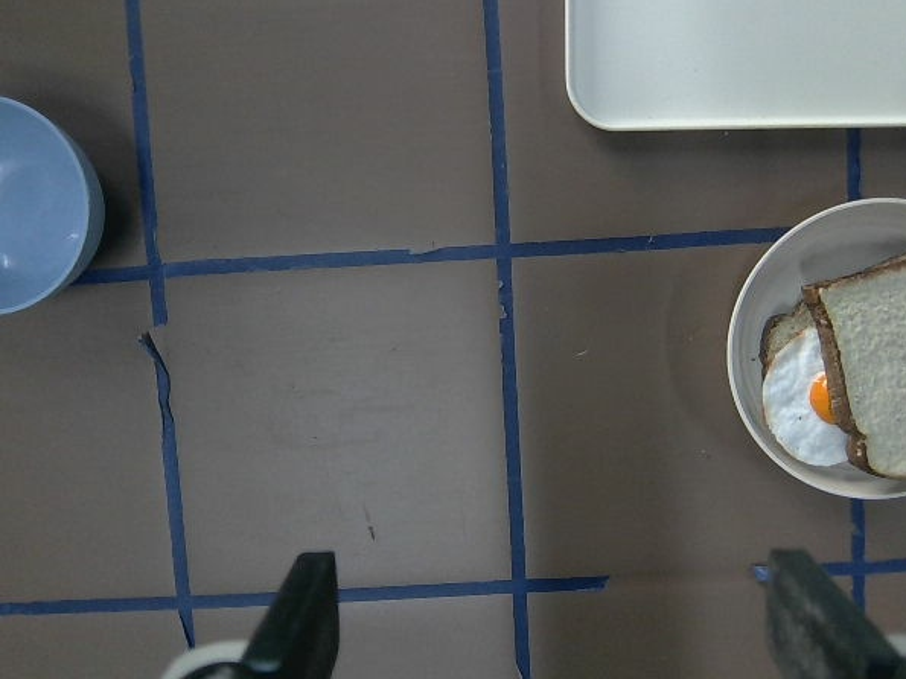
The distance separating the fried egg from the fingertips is 36.6 centimeters.
